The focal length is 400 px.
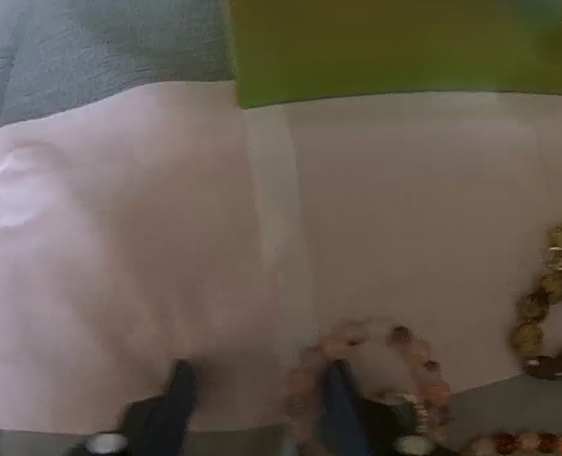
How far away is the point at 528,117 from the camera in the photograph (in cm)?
15.0

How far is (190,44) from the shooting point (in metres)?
0.158

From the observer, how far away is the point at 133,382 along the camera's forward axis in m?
0.115

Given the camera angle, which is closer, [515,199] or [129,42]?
[515,199]

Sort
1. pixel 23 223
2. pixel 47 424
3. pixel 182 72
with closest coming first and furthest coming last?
pixel 47 424 → pixel 23 223 → pixel 182 72

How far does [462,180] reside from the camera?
5.46 inches

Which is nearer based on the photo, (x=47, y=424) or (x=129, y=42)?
(x=47, y=424)

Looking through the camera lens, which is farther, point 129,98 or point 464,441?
point 129,98

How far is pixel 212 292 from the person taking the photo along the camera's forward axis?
0.410ft

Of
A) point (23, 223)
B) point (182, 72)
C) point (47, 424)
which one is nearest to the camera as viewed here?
point (47, 424)

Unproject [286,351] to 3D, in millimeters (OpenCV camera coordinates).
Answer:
(2, 38, 119)

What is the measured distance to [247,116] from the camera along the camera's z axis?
0.477 feet

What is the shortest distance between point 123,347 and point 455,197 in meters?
0.127

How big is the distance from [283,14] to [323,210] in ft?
0.213

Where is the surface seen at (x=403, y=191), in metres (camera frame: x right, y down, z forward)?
(0.044, -0.014, 0.137)

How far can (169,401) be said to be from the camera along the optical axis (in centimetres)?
9.2

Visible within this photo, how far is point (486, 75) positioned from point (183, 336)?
154 millimetres

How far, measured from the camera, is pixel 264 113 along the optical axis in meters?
0.146

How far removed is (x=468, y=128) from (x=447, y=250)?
0.179ft

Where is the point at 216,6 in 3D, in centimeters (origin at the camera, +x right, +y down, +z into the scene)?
(-2.9, -10.6, 16.7)

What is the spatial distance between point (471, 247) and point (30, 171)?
0.173 meters

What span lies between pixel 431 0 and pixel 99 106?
13.0cm

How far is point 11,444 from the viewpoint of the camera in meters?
0.105
